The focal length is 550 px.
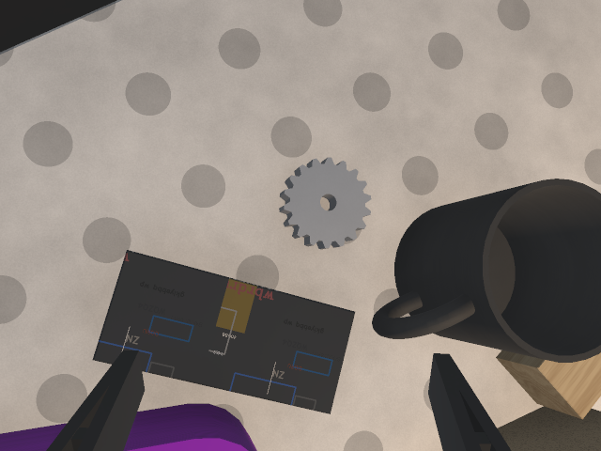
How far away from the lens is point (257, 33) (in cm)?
32.3

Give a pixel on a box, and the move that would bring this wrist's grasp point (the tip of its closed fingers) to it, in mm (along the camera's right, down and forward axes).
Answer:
(225, 333), offset (-32, 19, 139)

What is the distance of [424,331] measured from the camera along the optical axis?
24.8 centimetres

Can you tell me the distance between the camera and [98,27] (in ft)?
0.990

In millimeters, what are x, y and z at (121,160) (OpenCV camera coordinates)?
(-96, -35, 299)

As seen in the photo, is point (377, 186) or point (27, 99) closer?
point (27, 99)

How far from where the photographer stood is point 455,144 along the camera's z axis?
34.7 centimetres

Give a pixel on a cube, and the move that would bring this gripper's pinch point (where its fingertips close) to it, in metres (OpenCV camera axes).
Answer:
(557, 381), offset (0.144, 0.054, 0.184)

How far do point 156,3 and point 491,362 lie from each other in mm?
289

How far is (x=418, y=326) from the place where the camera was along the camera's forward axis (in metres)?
0.248

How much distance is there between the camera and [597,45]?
1.244 feet

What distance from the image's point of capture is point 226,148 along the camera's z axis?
1.026 feet

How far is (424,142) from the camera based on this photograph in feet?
1.123

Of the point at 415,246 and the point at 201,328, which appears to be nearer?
the point at 201,328

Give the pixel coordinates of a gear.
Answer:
[338,196]

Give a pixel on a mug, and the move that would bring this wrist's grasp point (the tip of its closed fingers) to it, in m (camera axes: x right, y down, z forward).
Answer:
(523, 272), offset (0.139, -0.003, 0.216)

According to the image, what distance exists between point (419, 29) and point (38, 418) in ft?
1.014

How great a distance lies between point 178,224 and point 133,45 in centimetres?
10.2

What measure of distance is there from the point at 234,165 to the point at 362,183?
7.4 cm

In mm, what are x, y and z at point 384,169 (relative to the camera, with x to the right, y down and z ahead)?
(51, -34, 334)

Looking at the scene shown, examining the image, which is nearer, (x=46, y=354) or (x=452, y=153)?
(x=46, y=354)
